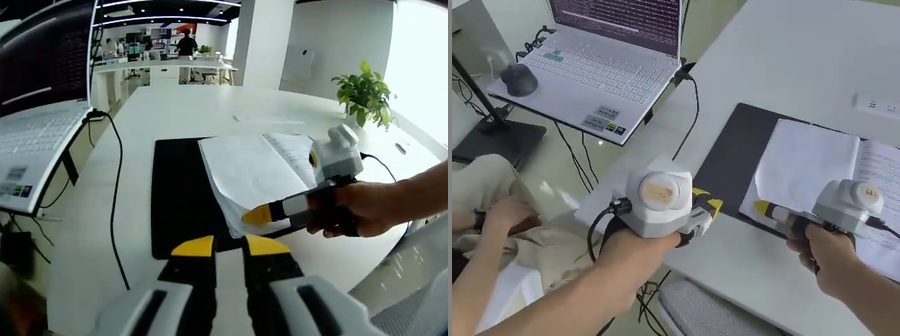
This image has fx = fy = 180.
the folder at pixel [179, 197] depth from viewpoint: 305mm
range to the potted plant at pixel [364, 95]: 658mm
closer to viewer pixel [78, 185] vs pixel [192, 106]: pixel [78, 185]
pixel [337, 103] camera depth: 1257mm
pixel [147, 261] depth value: 204mm
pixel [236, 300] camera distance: 176mm
